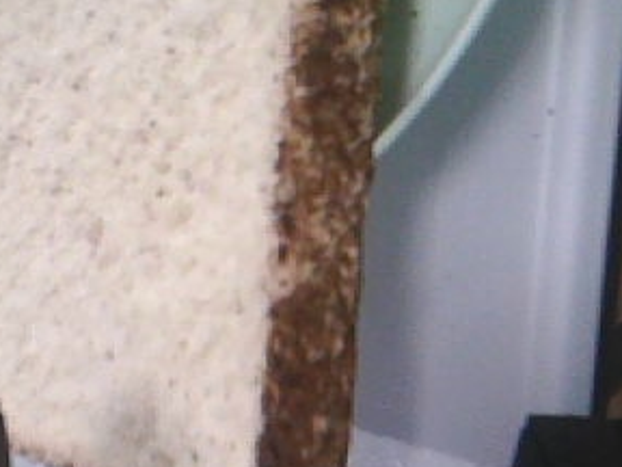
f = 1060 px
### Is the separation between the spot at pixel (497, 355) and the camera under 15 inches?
yes

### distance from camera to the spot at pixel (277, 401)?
5.5 inches

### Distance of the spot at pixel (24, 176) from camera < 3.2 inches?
no

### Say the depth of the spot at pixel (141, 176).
6.1 inches

